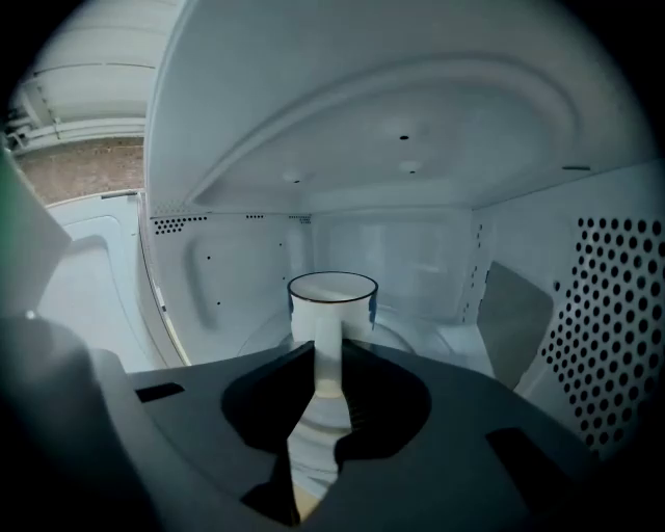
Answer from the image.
**How far is the spot at pixel (473, 249) from me, looking through this camera?**
In camera coordinates, the spot at pixel (473, 249) has a depth of 12.7 in.

